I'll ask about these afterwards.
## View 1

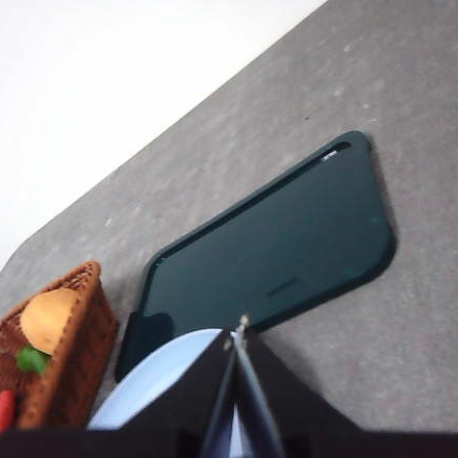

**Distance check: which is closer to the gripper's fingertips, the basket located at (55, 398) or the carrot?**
basket

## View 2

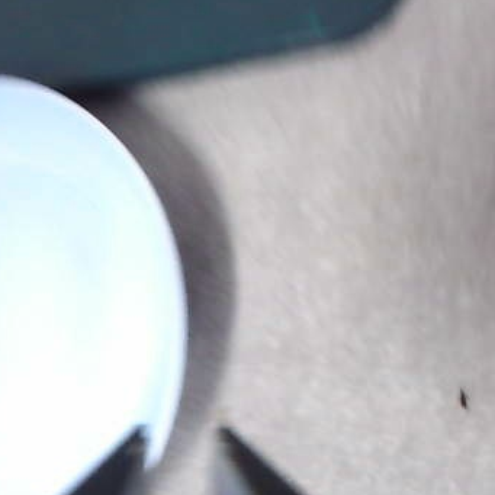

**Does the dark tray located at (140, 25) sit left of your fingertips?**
Yes

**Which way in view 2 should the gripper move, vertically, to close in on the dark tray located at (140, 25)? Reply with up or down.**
up

